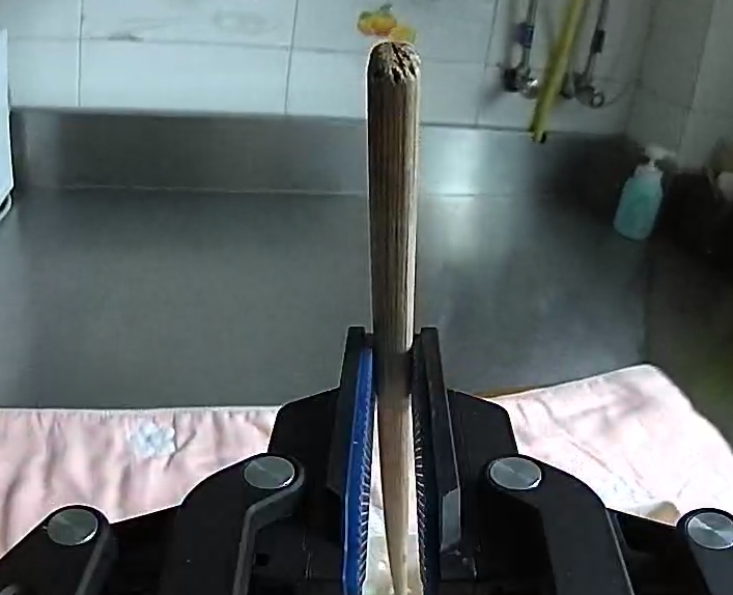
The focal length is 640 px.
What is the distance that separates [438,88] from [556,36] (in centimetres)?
23.0

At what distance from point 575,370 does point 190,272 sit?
46.9 centimetres

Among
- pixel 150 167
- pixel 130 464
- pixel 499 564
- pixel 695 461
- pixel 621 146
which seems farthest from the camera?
pixel 621 146

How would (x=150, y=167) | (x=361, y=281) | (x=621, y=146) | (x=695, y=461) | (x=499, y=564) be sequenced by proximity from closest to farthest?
(x=499, y=564)
(x=695, y=461)
(x=361, y=281)
(x=150, y=167)
(x=621, y=146)

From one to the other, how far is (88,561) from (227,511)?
19 mm

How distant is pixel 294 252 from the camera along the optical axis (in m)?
0.852

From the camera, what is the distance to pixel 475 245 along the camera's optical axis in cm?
94.3

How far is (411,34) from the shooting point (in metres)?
0.957

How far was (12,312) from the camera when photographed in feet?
2.067

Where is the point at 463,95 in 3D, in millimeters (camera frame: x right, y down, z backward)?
(165, -338, -1034)

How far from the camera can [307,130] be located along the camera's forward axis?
3.226 ft

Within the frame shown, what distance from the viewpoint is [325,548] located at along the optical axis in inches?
3.07

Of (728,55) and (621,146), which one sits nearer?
(728,55)

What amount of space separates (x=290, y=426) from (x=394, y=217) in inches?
1.47

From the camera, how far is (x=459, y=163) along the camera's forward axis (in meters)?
1.079

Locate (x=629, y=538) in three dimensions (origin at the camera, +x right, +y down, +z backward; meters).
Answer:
(0.035, 0.034, -0.078)

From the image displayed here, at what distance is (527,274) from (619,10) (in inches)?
21.00

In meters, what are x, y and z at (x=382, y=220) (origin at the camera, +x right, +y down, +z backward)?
(0.002, -0.012, -0.100)

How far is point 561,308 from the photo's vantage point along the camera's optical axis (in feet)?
2.657

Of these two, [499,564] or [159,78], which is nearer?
[499,564]

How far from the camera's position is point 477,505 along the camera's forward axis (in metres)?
0.083

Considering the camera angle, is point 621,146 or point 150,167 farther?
point 621,146

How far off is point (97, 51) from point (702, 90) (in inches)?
39.35
